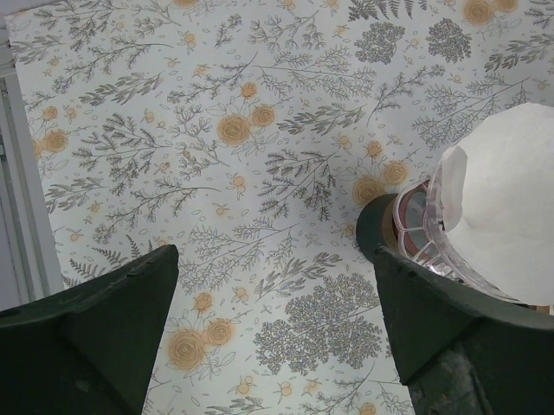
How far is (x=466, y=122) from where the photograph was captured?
16.53 inches

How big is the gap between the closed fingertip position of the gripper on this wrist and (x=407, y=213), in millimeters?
163

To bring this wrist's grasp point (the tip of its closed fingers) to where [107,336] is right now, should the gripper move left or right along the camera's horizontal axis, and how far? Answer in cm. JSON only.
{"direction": "left", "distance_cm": 4.4}

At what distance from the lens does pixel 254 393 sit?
1.230 feet

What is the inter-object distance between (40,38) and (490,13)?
592 millimetres

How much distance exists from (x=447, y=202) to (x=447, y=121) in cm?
29.1

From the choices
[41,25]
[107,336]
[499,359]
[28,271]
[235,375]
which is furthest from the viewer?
[41,25]

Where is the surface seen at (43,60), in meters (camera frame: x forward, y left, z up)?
(0.432, 0.304, 0.194)

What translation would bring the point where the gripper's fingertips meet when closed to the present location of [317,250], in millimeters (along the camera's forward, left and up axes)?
(248, -48, -27)

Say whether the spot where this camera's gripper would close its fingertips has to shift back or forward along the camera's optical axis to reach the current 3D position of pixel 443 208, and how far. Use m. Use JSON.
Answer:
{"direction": "forward", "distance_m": 0.032}

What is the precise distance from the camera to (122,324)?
0.320 ft

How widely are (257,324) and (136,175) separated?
23.0cm

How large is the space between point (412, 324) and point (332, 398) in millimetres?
319

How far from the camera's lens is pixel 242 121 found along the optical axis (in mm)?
420

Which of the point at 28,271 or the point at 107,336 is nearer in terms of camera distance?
the point at 107,336

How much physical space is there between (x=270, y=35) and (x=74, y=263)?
0.37 meters

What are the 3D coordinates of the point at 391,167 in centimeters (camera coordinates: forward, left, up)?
(41.2, -13.9, 5.3)

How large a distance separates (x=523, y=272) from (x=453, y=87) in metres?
0.33

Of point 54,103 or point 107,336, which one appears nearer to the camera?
point 107,336

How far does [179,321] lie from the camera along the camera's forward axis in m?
0.39

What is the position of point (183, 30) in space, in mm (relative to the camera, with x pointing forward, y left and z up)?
(438, 123, 236)

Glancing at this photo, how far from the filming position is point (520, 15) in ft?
1.45

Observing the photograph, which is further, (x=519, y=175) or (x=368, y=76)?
(x=368, y=76)

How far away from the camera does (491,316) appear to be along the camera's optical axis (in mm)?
73

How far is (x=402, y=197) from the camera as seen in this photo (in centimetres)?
28.1

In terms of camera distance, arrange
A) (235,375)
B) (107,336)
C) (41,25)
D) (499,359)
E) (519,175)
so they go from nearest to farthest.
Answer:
(499,359), (107,336), (519,175), (235,375), (41,25)

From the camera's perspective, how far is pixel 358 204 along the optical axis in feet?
1.33
